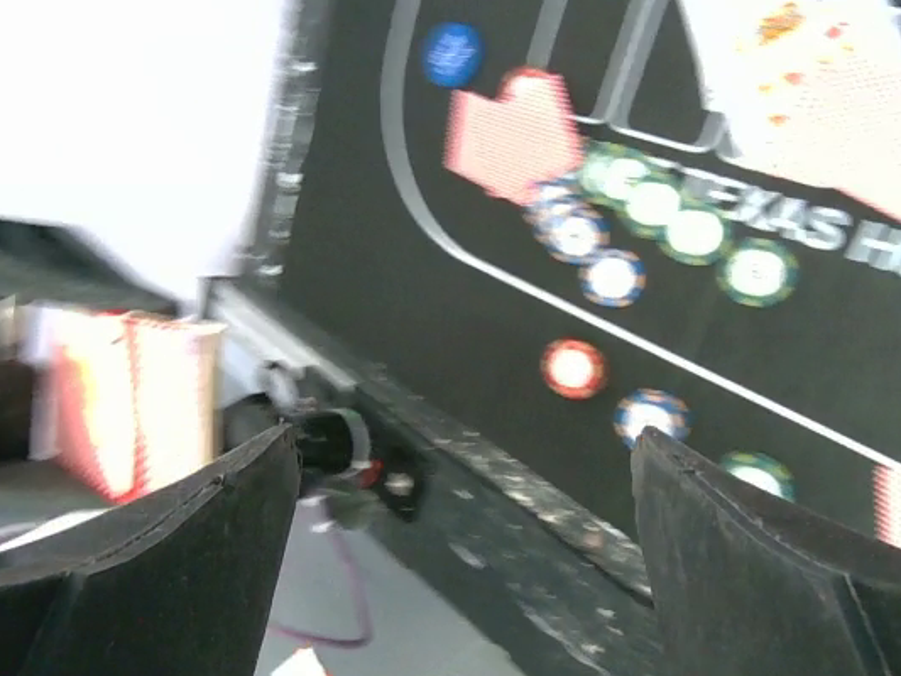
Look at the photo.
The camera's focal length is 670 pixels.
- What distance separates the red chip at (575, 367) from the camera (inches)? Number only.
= 18.3
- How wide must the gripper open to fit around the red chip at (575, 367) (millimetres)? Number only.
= 49
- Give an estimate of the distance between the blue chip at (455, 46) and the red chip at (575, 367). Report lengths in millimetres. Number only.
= 277
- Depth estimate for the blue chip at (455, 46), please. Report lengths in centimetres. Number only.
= 52.9
